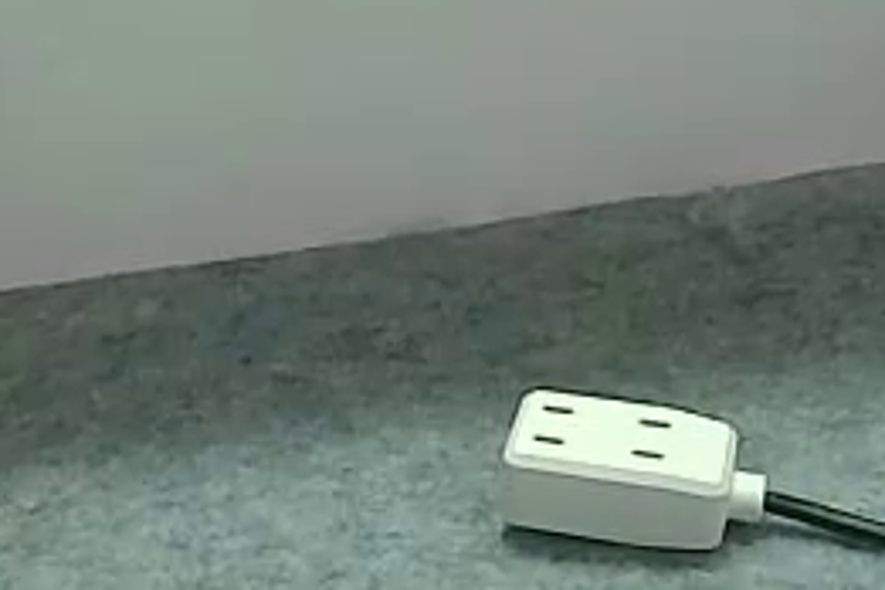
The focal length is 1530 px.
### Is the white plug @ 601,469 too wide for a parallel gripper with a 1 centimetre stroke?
Yes

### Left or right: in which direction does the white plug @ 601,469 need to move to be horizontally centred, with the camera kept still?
Left

